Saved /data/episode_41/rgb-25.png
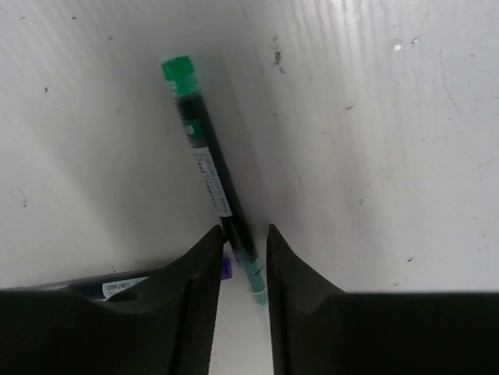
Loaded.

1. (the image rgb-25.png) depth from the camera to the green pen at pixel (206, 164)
12.2 cm.
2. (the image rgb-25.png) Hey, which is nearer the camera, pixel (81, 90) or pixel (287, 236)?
Pixel (81, 90).
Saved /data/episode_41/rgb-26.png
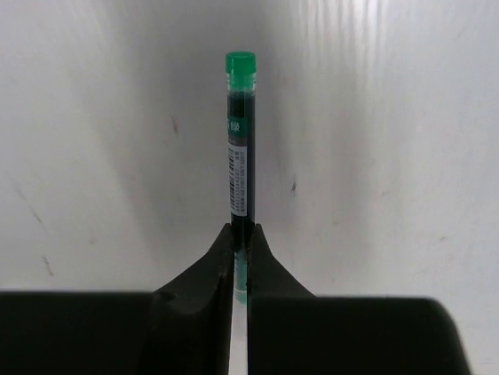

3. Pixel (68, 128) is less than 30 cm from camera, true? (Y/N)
Y.
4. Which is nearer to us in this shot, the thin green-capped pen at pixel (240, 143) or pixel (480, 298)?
The thin green-capped pen at pixel (240, 143).
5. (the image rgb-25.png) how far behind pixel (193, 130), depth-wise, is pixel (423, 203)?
2.5 cm.
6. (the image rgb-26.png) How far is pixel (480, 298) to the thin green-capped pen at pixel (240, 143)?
17.9 cm.
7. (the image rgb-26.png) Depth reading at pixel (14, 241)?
20.0 cm.
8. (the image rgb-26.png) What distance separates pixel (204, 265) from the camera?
9.9 cm.
